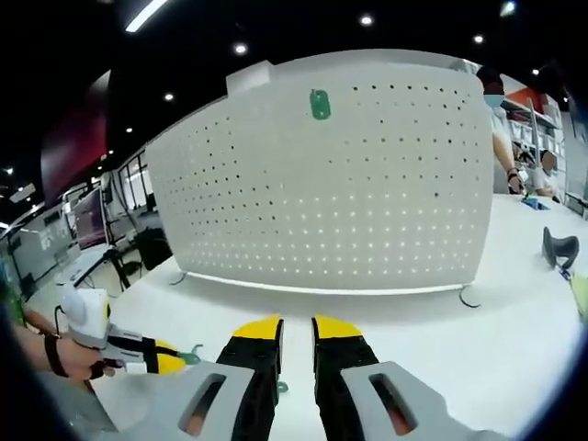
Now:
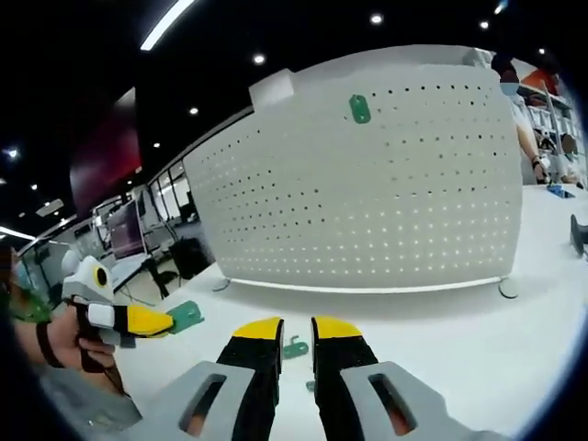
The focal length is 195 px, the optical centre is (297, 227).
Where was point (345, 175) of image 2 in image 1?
[300, 172]
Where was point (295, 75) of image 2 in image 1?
[274, 68]
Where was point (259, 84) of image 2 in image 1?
[237, 74]
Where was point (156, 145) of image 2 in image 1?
[129, 130]
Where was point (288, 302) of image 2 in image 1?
[242, 298]
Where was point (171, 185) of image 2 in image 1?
[140, 172]
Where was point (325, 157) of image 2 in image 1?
[281, 152]
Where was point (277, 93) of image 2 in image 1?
[252, 83]
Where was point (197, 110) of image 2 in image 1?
[172, 96]
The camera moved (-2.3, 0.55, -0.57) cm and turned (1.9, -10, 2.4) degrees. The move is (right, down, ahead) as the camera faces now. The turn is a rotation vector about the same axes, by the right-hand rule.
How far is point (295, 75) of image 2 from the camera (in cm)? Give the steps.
Match in image 1: (274, 68)
Lens distortion: too large to triangulate
Depth ≈ 228.5 cm
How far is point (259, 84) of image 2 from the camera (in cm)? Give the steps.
Match in image 1: (237, 74)
Lens distortion: too large to triangulate
Depth ≈ 232.8 cm
